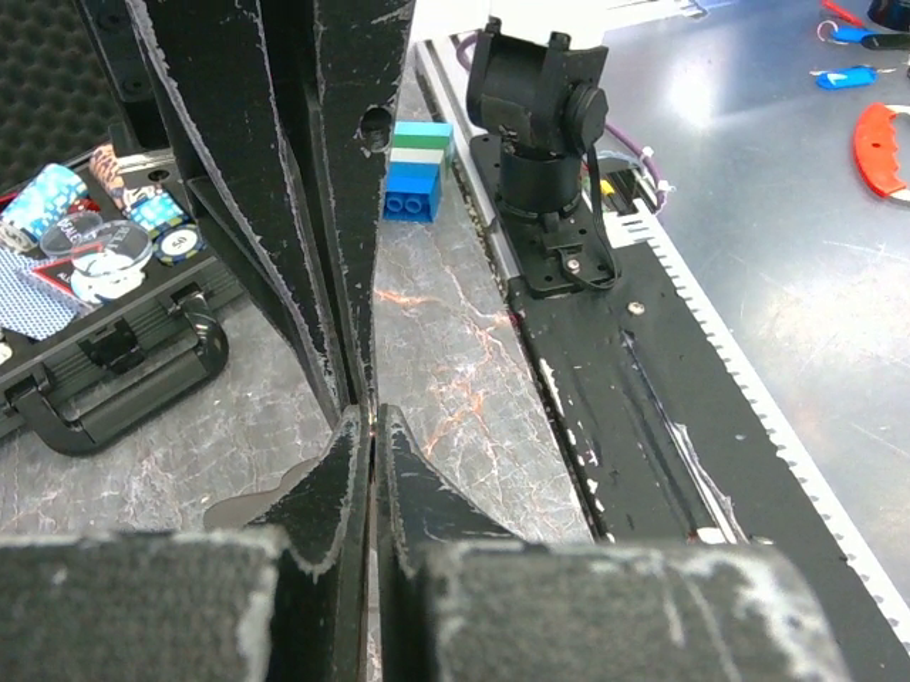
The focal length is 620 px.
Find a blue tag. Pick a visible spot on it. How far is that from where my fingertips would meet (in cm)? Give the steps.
Where the fingertips would meet: pixel (374, 420), depth ~ 14.9 cm
Blue tag: pixel (856, 77), depth ~ 54.9 cm
Ahead = object depth - fingertip depth = 54.9 - 14.9 = 40.0 cm
Right of the fingertips ~ 42.9 cm
Down from the fingertips ~ -25.8 cm
Total distance = sqrt(ahead**2 + right**2 + down**2) = sqrt(40.0**2 + 42.9**2 + (-25.8)**2) = 64.1 cm
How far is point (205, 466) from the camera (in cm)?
40.3
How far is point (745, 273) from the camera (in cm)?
43.9
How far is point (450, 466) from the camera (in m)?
0.381
